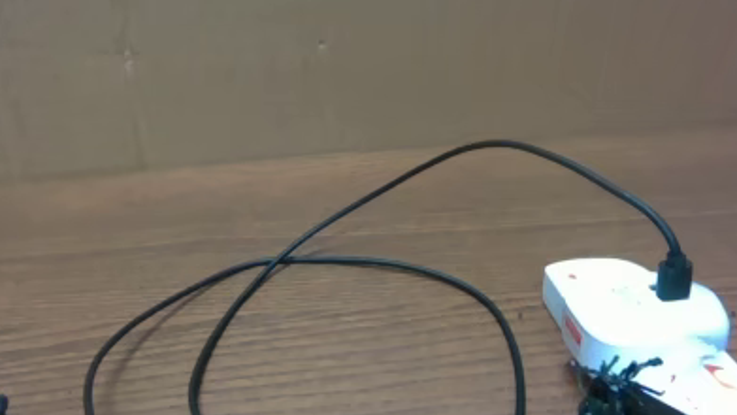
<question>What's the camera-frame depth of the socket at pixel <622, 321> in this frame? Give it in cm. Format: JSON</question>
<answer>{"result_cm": 31.6}</answer>
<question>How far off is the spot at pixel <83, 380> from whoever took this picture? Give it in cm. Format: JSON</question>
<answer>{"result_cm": 35.5}</answer>
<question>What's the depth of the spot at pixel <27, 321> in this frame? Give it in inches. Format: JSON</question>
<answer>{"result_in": 15.9}</answer>
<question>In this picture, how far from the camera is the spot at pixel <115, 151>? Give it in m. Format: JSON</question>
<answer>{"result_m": 0.615}</answer>
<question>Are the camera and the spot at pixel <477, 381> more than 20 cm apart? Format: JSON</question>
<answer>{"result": true}</answer>
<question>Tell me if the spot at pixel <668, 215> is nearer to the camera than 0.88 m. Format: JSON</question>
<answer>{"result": true}</answer>
